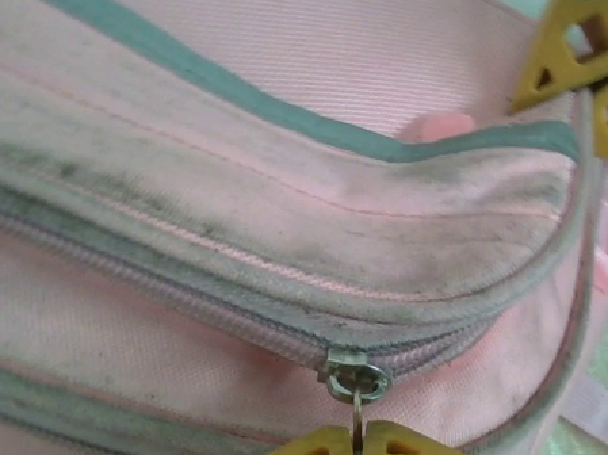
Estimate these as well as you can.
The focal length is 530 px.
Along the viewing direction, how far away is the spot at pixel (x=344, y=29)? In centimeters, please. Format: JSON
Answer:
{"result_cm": 17}
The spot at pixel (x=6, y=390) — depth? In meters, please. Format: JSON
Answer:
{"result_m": 0.11}
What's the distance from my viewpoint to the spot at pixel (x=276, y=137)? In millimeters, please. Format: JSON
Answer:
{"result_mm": 131}
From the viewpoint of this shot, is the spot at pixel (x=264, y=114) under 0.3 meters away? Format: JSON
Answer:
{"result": true}
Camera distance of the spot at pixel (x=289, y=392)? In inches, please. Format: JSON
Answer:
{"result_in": 4}
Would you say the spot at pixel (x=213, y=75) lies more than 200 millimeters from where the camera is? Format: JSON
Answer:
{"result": false}
